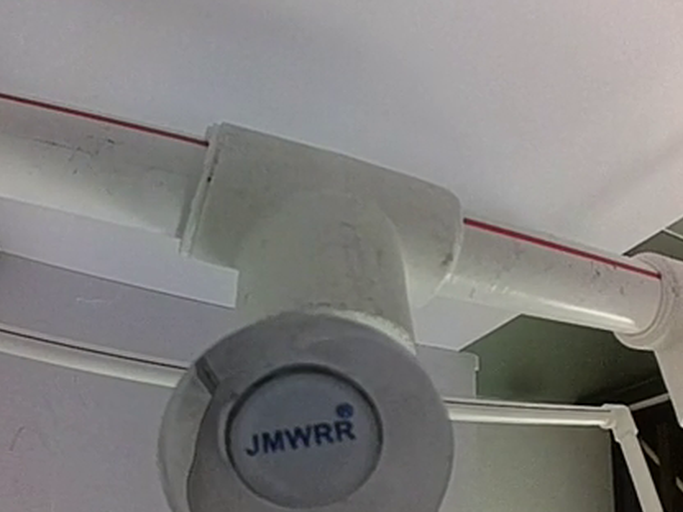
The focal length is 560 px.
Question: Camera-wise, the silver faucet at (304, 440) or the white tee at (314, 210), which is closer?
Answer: the silver faucet

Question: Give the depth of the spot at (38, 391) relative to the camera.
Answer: about 79.5 centimetres

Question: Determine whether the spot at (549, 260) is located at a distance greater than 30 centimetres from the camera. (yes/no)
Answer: no

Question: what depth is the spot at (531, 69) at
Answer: about 45.8 centimetres

